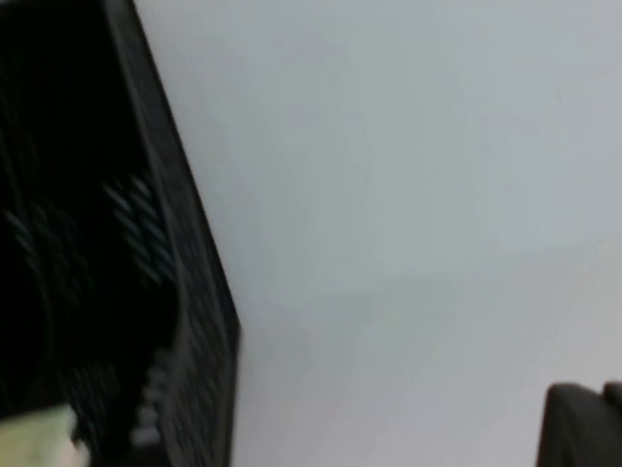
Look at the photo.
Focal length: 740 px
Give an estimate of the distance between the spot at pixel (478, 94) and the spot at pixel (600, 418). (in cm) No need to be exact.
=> About 49 cm
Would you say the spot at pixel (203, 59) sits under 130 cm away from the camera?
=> Yes
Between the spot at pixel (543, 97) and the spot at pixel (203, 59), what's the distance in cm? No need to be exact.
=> About 26 cm
